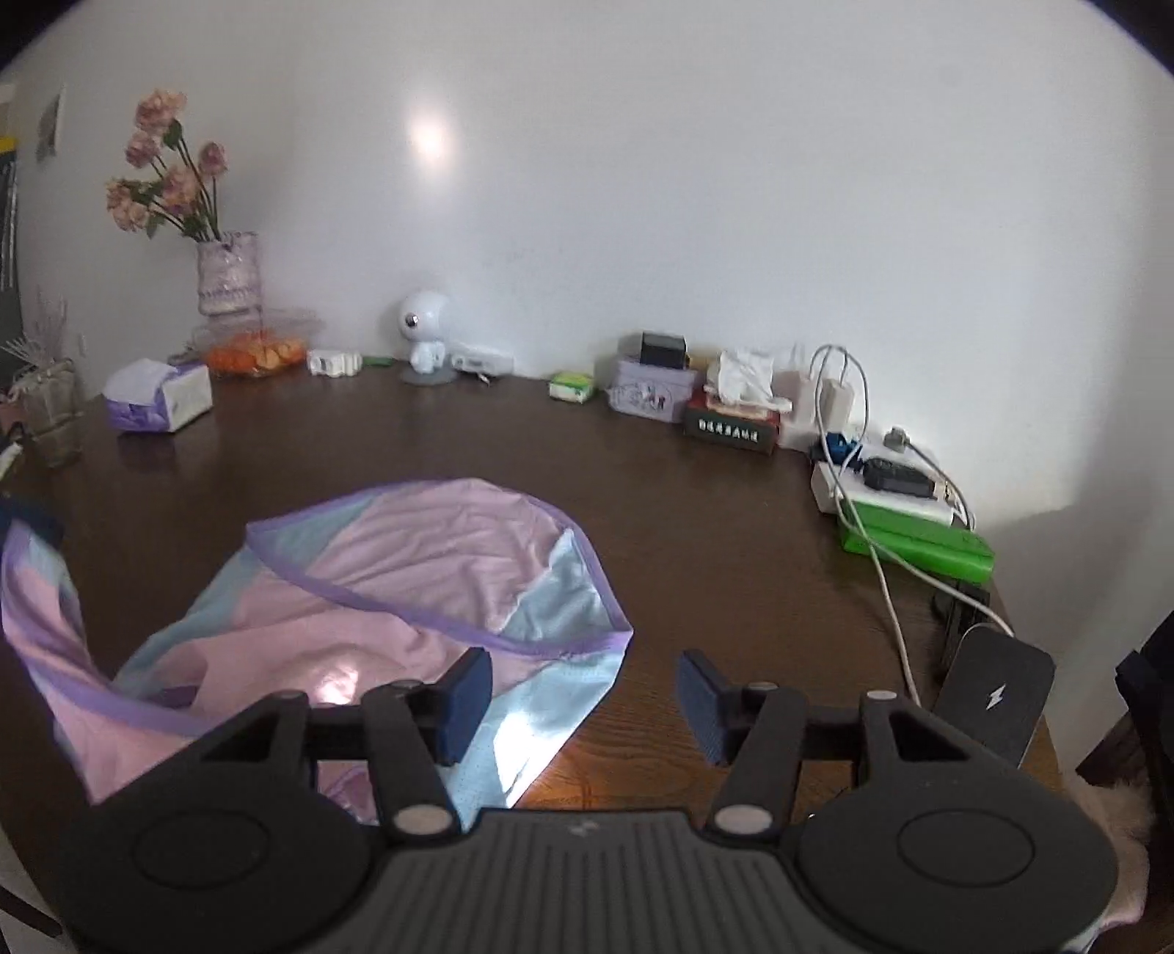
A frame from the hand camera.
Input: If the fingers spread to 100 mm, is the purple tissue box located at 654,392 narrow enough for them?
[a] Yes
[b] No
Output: a
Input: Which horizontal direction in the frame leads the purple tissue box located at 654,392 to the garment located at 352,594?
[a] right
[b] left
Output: b
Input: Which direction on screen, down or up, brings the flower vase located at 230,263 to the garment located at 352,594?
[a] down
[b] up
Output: a
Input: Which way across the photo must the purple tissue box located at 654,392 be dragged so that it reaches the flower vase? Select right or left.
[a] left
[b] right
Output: a
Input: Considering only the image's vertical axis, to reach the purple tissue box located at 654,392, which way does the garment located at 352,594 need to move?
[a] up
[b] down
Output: a
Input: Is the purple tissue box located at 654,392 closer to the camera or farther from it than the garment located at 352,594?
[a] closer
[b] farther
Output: b
